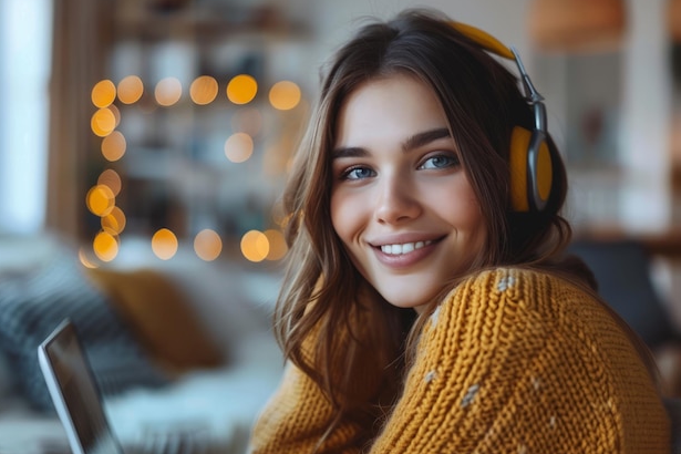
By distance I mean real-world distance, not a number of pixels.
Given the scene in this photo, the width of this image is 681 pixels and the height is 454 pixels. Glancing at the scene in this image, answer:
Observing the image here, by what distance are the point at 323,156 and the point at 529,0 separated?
4.68m

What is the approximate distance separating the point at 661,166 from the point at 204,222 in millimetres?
2863

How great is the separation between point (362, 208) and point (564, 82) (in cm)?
531

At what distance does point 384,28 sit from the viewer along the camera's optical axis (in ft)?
3.45

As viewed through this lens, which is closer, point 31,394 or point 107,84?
point 31,394

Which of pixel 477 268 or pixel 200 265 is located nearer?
pixel 477 268

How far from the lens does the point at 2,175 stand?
441 cm

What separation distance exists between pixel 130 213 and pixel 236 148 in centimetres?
80

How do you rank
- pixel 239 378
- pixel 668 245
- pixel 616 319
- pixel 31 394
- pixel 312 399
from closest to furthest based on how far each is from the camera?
pixel 616 319 → pixel 312 399 → pixel 31 394 → pixel 239 378 → pixel 668 245

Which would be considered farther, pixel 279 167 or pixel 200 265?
pixel 279 167

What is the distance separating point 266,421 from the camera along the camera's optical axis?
1174mm

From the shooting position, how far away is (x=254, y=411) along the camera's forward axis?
231 cm

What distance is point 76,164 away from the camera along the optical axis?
481 centimetres

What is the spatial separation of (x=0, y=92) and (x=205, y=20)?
1.63 m

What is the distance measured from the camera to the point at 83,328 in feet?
7.98

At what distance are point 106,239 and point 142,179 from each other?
781 millimetres

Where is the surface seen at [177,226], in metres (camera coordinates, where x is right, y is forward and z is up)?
(-1.05, 5.56, 0.00)

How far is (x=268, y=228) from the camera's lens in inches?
218

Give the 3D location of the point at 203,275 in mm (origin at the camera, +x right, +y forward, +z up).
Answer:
(-501, 3146, -176)

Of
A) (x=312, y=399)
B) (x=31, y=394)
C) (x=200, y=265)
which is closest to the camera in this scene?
(x=312, y=399)

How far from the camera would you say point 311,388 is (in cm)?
115

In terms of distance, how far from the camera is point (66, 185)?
4696 millimetres

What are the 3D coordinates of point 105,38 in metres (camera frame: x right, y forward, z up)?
(-1.47, 5.41, 1.19)
